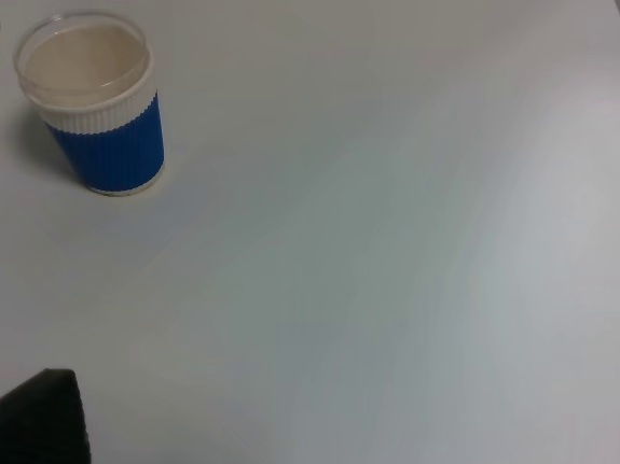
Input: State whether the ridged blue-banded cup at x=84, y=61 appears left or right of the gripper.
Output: I'd say left.
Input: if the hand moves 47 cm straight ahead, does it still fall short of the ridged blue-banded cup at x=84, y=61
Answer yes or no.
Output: no
